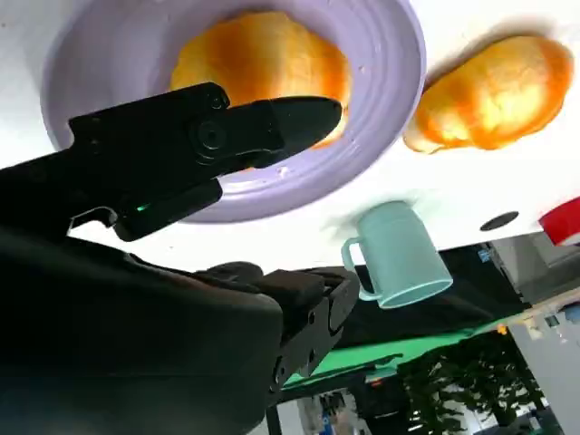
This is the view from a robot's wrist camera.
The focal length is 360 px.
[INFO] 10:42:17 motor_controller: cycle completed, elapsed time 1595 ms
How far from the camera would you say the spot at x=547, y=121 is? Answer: about 22.5 centimeters
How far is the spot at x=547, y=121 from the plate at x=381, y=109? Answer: about 10.7 centimeters
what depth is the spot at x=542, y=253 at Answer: about 189.1 centimeters
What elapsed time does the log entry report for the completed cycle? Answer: 1595 ms
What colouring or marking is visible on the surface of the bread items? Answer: Golden-orange browned bands
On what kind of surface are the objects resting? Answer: The objects are resting on a white tabletop.
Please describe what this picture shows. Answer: A black robotic gripper is positioned over a purple dish holding a bread roll, with another roll and a pale green mug nearby on a white surface.
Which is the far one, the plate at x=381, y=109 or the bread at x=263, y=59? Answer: the plate
